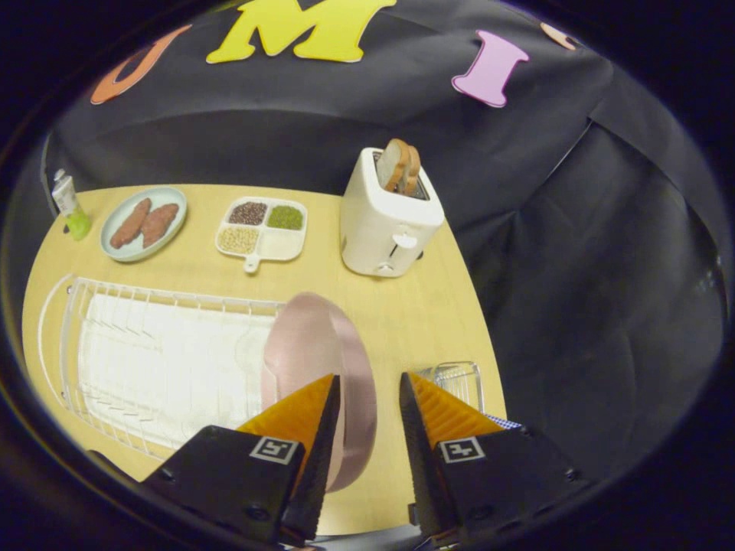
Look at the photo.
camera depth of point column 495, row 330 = 829 millimeters
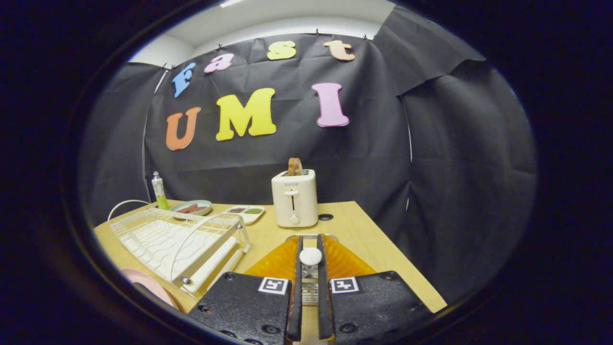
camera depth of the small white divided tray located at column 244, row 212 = 544 millimeters
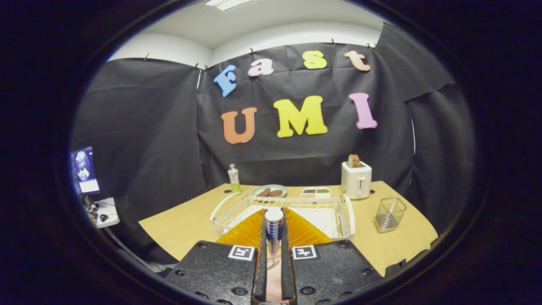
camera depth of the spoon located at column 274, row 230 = 96 millimeters
